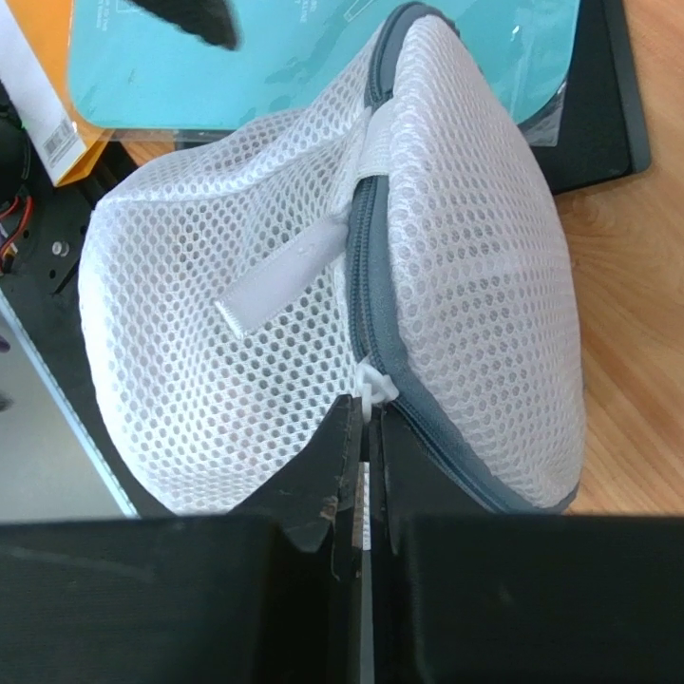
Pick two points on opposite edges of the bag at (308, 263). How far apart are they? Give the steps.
True size ≈ 14.6 cm
Endpoints: (80, 273), (566, 253)
Apparent size = √((566 − 80)² + (273 − 253)²) = 486 px
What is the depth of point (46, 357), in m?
0.421
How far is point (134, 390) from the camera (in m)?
0.183
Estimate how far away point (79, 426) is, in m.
0.408
